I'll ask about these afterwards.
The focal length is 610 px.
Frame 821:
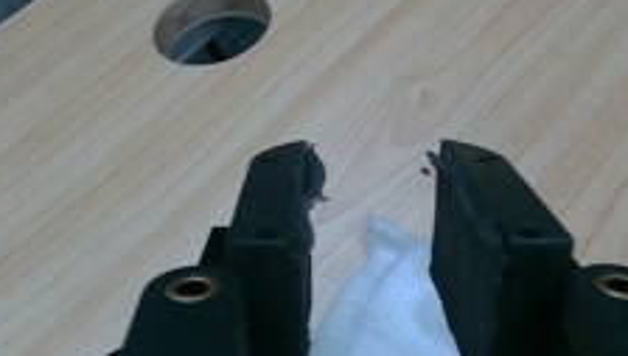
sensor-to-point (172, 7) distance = 27 centimetres
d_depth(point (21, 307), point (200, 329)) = 12 centimetres
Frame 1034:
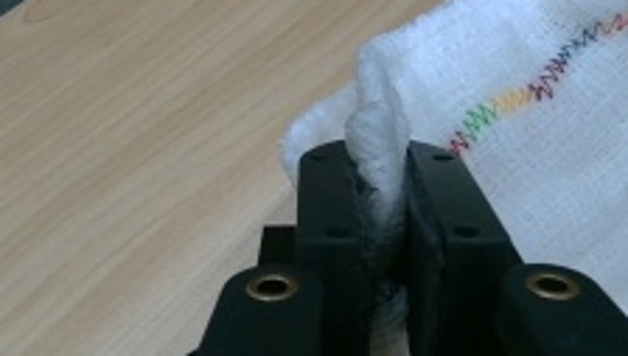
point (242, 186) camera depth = 20 centimetres
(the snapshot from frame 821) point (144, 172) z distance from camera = 21 centimetres
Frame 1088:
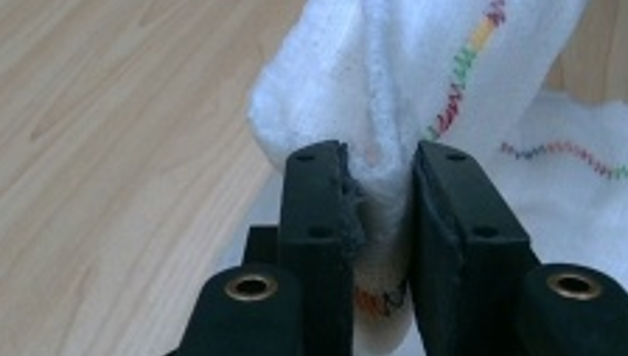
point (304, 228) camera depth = 8 centimetres
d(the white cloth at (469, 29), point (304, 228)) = 6 centimetres
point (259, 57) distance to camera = 27 centimetres
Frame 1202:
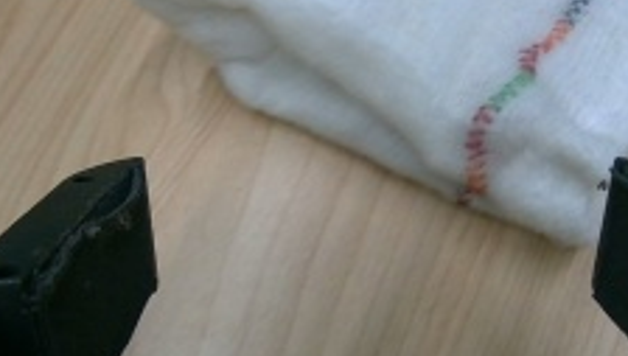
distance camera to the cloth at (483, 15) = 14 centimetres
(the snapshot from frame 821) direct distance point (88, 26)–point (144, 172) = 9 centimetres
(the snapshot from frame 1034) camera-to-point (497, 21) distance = 12 centimetres
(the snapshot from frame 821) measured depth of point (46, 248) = 20 centimetres
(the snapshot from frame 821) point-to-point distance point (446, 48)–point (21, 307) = 17 centimetres
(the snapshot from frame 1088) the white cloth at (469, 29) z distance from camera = 12 centimetres
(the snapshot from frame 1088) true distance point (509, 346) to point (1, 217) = 21 centimetres
